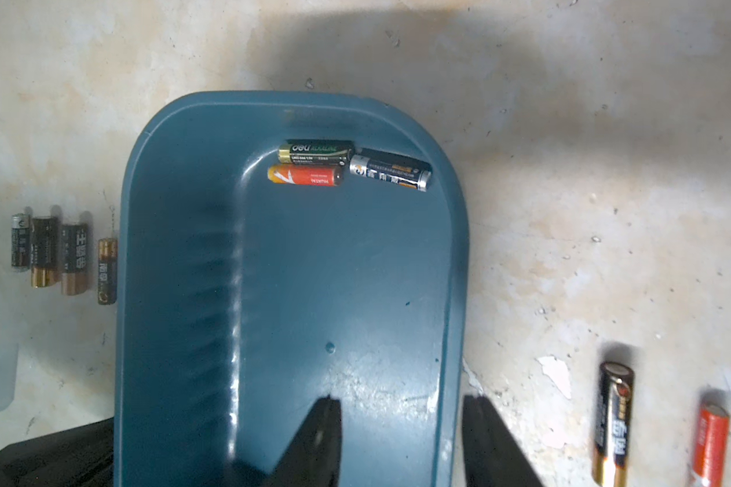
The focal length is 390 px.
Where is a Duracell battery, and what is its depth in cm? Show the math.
Position in the image: (46, 226)
Endpoints: (44, 216), (44, 286)
Size in the image = 286 − 216 = 70 px
True size ≈ 5.0 cm
Depth = focal length × true size ÷ size in the image = 390 × 5.0 ÷ 70 = 27.9 cm
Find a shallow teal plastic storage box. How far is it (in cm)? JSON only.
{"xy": [293, 293], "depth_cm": 22.6}
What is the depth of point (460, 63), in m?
0.194
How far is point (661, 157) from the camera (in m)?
0.169
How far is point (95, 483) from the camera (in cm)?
20.2
